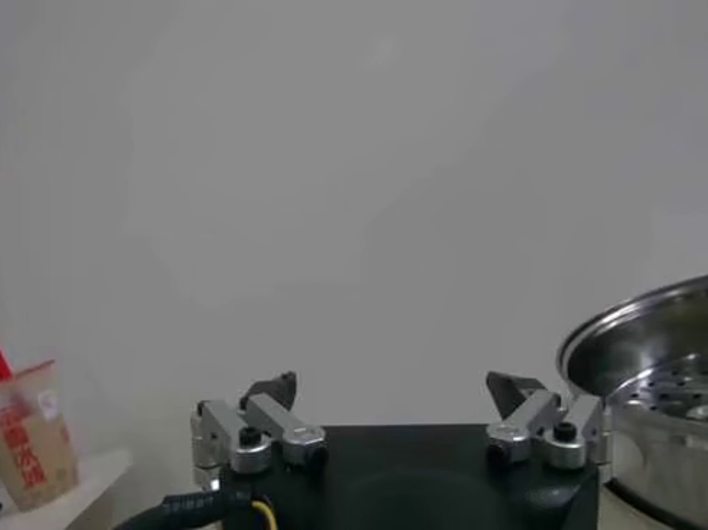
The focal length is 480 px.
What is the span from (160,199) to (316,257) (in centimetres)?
21.3

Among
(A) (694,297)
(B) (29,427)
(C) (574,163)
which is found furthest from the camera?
(C) (574,163)

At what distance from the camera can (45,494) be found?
19.83 inches

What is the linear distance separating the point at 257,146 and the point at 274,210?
0.084m

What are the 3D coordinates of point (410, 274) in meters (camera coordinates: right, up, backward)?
(0.073, -0.012, -0.611)

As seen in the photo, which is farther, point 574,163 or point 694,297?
point 574,163

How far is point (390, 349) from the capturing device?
0.621m

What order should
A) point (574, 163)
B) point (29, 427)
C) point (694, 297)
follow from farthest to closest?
1. point (574, 163)
2. point (29, 427)
3. point (694, 297)

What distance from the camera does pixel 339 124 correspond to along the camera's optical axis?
0.597 m

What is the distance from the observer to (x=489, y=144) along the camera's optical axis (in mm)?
593

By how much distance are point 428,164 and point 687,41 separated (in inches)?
14.00

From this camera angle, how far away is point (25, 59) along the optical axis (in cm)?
60.0

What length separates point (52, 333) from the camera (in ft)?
2.076

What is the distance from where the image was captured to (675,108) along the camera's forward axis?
582mm

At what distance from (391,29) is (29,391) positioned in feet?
1.910

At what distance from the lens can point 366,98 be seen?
1.944 feet

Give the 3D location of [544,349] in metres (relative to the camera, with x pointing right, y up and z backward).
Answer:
(0.252, -0.111, -0.616)

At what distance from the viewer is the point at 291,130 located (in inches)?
23.61

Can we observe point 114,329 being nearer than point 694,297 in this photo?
No

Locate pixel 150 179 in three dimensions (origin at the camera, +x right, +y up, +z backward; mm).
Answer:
(-259, 109, -612)

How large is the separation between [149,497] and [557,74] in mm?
771

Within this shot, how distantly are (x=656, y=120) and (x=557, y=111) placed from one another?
12.8 centimetres
